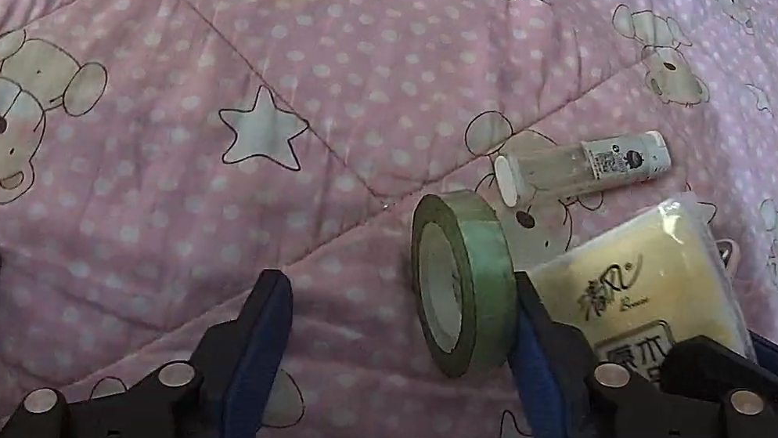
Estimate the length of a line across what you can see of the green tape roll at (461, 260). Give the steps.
Physical size ≈ 4.3 cm
Edge pixels: (453, 192), (475, 372)
Size in the image = √((475 − 453)² + (372 − 192)²) = 181 px
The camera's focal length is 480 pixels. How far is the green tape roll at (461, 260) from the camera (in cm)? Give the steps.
Distance = focal length × physical size ÷ size in the image = 480 × 4.3 ÷ 181 = 11.4 cm
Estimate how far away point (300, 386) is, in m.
0.120
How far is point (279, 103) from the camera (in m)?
0.149
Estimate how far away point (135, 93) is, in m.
0.136
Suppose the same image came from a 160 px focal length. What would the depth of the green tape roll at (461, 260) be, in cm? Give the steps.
Distance = focal length × physical size ÷ size in the image = 160 × 4.3 ÷ 181 = 3.8 cm
